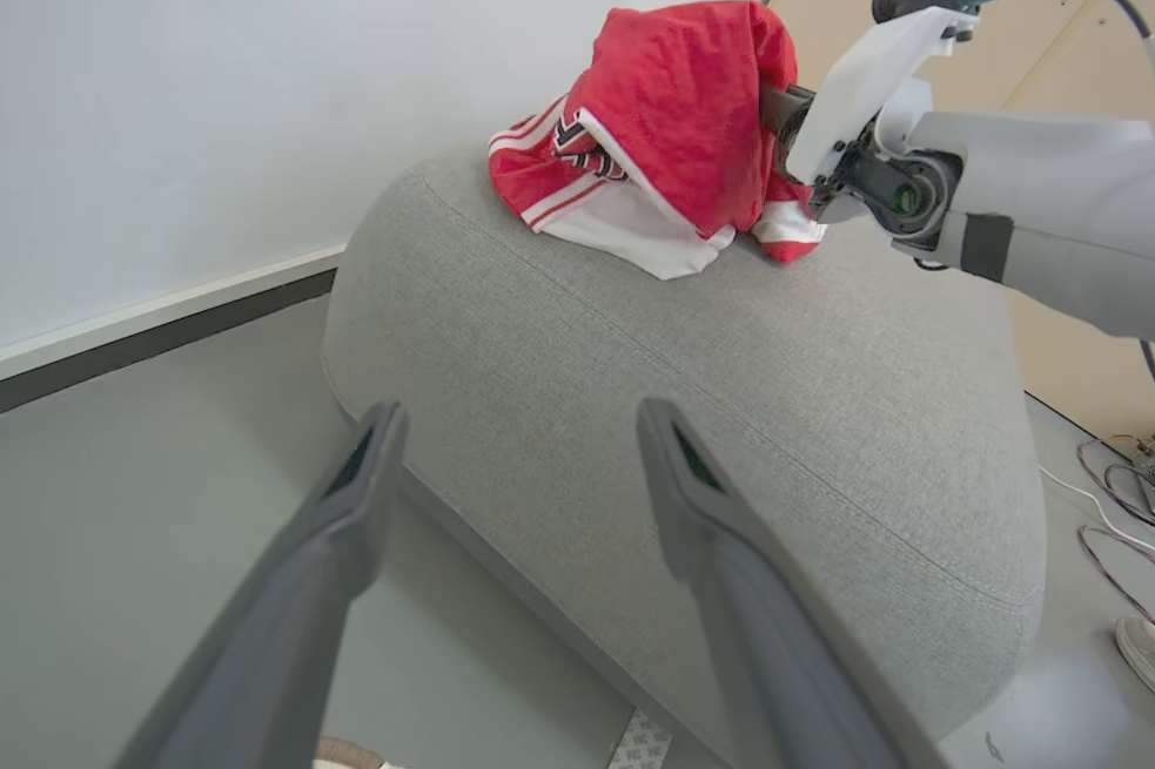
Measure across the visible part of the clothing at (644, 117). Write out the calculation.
Real span ≈ 17.8 cm
Opposite edges: (629, 8), (668, 279)
Apparent span = √((668 - 629)² + (279 - 8)²) = 274 px
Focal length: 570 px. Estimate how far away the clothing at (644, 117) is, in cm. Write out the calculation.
Depth = focal length × real span / apparent span = 570 × 17.8 / 274 = 37.0 cm
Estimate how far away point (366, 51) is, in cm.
60.2
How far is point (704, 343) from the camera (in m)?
0.371
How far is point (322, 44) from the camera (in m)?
0.555
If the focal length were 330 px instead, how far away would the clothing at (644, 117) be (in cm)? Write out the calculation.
Depth = focal length × real span / apparent span = 330 × 17.8 / 274 = 21.4 cm
